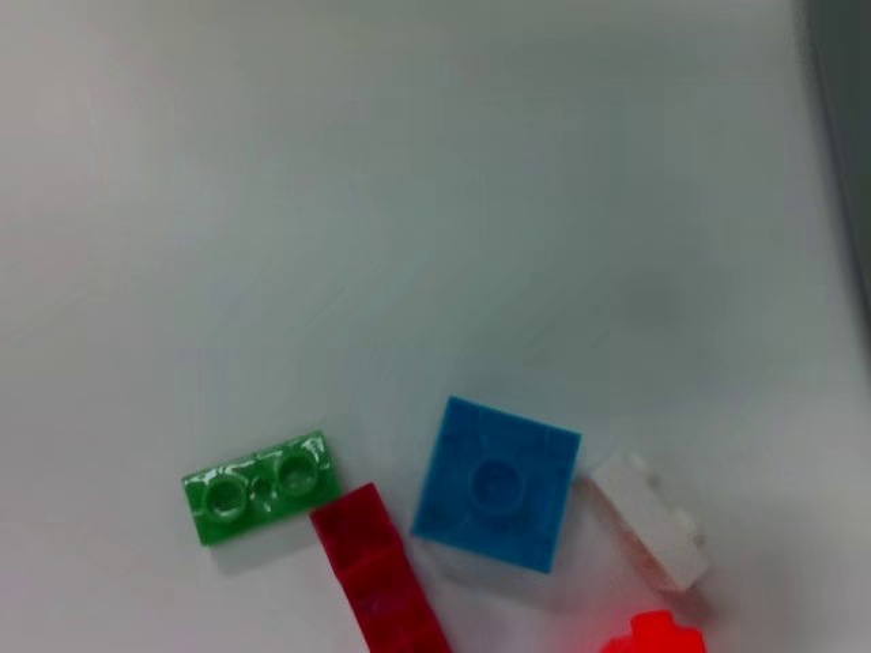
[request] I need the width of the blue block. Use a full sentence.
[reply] Measured across, the blue block comes to 3.2 centimetres.
